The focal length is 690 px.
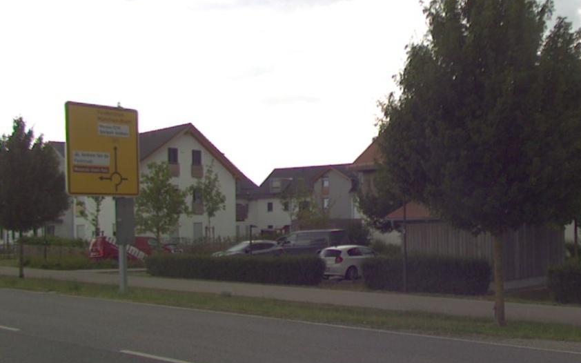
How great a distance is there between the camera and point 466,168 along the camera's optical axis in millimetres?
12553

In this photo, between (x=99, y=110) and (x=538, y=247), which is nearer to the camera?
(x=99, y=110)

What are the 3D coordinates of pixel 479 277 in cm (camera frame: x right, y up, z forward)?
(585, -288, 2078)

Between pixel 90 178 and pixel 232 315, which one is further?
pixel 90 178

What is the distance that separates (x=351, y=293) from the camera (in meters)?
23.1

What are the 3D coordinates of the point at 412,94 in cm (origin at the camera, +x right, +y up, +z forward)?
(241, 164, 1334)

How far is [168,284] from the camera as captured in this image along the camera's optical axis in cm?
2942

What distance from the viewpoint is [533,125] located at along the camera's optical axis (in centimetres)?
1251

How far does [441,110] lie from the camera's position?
511 inches

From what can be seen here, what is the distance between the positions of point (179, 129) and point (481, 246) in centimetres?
3702

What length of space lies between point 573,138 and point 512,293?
1074cm

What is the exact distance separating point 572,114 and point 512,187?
5.57 feet

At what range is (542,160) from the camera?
12516mm

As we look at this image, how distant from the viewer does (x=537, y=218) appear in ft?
43.5

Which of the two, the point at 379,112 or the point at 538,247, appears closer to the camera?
the point at 379,112

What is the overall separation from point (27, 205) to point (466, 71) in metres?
22.9

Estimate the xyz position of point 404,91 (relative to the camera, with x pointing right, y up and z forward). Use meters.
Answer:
(2.43, 1.84, 14.48)

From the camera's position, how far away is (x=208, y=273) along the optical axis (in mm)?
30396

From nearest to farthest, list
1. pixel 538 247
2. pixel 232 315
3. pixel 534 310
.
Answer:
pixel 232 315 < pixel 534 310 < pixel 538 247

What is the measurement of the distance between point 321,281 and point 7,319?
15.0 metres

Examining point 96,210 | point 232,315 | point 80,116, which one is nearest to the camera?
point 232,315

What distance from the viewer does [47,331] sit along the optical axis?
11.1 m

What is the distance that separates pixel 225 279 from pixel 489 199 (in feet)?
58.1
